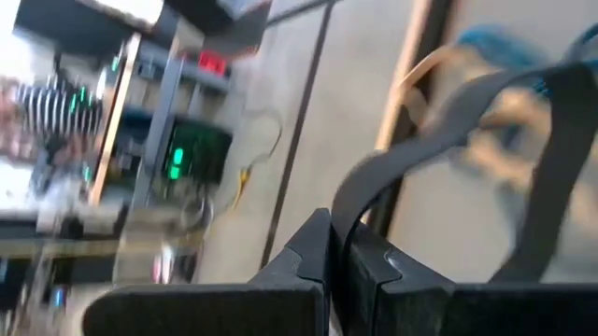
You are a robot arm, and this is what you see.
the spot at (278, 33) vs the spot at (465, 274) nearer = The spot at (465, 274)
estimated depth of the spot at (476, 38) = 0.25 meters
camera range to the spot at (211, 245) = 2.55 meters
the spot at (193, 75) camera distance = 2.68 meters
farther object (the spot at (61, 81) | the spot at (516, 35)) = The spot at (61, 81)
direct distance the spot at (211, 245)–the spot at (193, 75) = 1.50 meters
